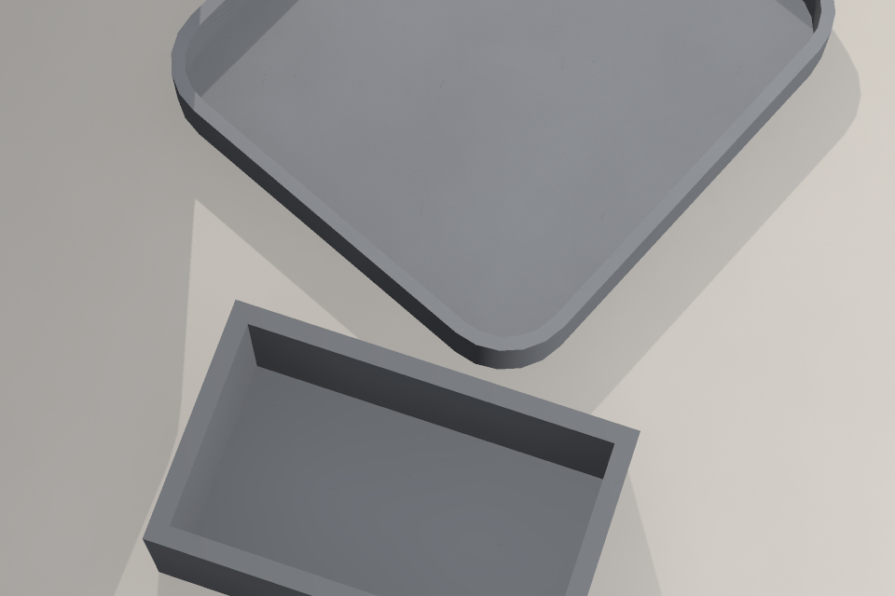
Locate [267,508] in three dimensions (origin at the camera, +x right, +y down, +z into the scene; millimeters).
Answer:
(-62, 72, 799)

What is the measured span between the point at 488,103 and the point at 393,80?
0.04m

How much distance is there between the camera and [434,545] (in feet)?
2.61

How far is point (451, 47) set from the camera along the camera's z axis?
2.811ft

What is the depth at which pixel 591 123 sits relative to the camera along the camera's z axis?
33.36 inches

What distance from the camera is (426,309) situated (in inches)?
31.74

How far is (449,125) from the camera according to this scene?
0.85 meters

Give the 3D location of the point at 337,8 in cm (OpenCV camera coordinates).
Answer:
(-4.0, -10.7, 86.1)

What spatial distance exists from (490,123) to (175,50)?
4.57 inches

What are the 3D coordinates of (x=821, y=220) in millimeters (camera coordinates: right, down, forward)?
(134, -28, 839)

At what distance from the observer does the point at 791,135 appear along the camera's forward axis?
2.789 ft

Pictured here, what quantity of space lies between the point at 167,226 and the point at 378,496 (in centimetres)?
12.6

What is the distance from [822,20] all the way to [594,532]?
0.709ft

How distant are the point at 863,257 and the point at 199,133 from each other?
243mm

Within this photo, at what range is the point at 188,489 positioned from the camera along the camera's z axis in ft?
2.50

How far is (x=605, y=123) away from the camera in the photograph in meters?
0.85

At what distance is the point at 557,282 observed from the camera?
827 millimetres

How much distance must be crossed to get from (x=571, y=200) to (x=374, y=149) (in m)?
0.07
